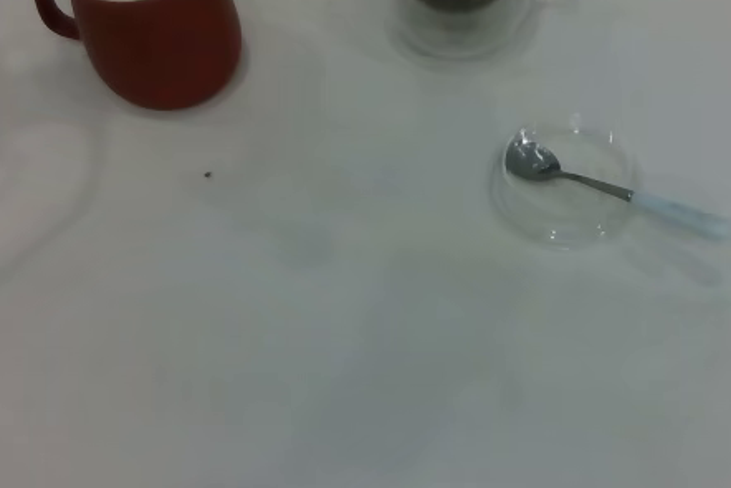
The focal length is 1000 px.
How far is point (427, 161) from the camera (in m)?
0.59
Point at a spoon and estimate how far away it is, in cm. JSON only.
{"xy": [530, 161], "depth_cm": 58.8}
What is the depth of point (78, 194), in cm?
59.1
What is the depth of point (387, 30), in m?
0.65
